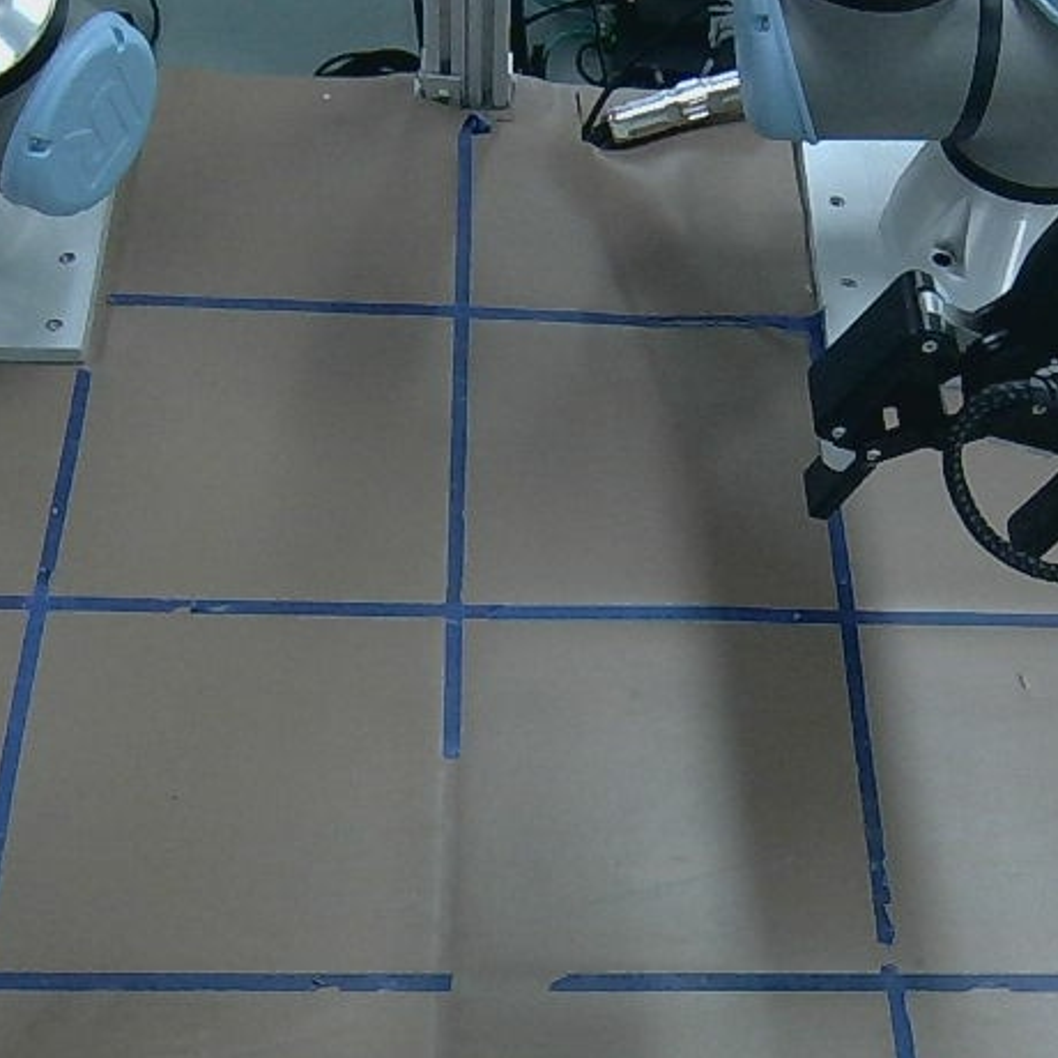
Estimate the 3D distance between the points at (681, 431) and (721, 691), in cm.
20.0
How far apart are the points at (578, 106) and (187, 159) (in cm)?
28.9
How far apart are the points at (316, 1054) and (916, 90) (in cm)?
65.4
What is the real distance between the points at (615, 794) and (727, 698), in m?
0.095
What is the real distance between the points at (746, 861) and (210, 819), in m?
0.301
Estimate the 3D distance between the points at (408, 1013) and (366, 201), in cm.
61.0
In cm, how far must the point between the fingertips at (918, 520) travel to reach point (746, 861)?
31.7
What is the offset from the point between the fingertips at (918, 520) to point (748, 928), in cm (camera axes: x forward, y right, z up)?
25.8, -3.8, -18.6
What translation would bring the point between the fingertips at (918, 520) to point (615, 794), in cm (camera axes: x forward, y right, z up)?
29.6, -11.0, -11.5
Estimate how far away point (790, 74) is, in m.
0.937
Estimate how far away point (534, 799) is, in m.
0.909
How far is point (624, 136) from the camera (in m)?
1.164
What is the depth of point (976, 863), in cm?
90.0
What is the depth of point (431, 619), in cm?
96.7
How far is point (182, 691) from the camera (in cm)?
93.6
